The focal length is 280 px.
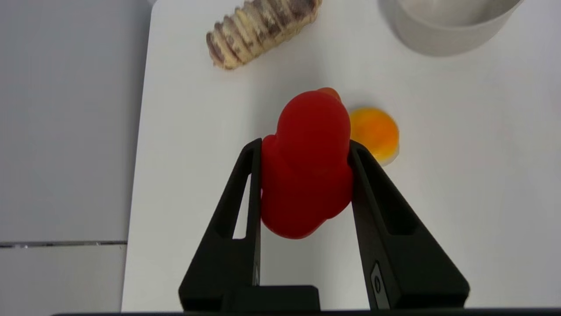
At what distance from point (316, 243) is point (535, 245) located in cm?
18.9

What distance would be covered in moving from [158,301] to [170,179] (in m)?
0.142

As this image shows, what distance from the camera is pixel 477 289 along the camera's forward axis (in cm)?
24.2

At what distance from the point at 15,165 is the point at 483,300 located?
1.400 feet

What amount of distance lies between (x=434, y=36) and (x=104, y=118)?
0.390 metres

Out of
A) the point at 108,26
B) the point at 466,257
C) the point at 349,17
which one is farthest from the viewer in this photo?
the point at 108,26

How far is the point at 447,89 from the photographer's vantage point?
0.296m

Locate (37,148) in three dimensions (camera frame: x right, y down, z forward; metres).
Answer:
(-0.240, -0.013, 0.271)

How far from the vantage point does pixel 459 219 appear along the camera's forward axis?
26.0 centimetres

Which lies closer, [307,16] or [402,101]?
[402,101]

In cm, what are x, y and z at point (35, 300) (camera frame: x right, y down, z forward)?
(-22.2, 12.4, 25.1)

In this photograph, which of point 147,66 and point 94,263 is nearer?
point 94,263

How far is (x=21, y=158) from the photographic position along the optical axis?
257mm

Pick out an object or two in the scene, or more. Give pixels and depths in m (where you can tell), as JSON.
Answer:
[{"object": "striped brown bread roll", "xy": [263, 30], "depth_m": 0.340}, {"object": "grey bowl", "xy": [452, 22]}, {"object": "orange-topped bun", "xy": [373, 133], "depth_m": 0.265}, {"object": "small red duck", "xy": [307, 163]}]

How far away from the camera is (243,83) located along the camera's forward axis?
0.369 meters

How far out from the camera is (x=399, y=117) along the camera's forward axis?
0.302 meters

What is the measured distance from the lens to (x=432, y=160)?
0.281 metres

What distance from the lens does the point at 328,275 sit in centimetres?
27.7
